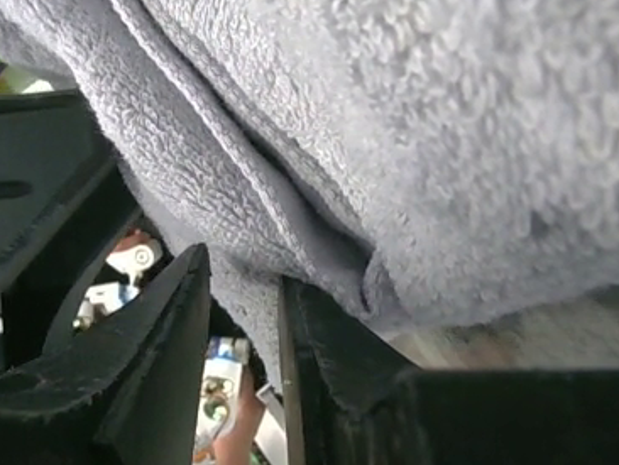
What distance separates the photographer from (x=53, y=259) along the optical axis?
20.5 cm

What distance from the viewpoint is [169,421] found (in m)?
0.11

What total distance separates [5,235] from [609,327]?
138mm

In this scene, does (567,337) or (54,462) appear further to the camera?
(567,337)

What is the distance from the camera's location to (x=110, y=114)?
5.21 inches

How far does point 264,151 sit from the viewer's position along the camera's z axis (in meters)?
0.12

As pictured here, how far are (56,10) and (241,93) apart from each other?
0.153 ft

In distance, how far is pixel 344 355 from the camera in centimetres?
8.9

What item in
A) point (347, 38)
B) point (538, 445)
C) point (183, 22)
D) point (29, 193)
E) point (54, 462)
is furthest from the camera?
point (29, 193)

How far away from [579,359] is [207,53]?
7.6 cm

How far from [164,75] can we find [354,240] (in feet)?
0.16

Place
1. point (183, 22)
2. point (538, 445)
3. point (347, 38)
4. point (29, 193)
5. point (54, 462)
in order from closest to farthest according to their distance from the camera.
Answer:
point (538, 445) → point (54, 462) → point (347, 38) → point (183, 22) → point (29, 193)

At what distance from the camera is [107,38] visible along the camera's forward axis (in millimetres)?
129

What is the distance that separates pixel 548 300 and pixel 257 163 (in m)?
0.06

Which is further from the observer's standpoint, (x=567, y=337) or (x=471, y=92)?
(x=567, y=337)

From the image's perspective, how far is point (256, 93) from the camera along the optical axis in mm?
110

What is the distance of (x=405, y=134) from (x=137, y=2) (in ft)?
0.23

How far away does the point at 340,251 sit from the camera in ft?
0.42

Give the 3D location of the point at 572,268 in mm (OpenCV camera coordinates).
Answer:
(27, 4, 71)

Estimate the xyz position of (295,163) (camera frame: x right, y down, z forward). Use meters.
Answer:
(-0.003, -0.013, 0.121)

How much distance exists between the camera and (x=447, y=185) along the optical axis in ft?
0.26

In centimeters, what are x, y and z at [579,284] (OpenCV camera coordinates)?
(2.8, 0.5, 7.3)
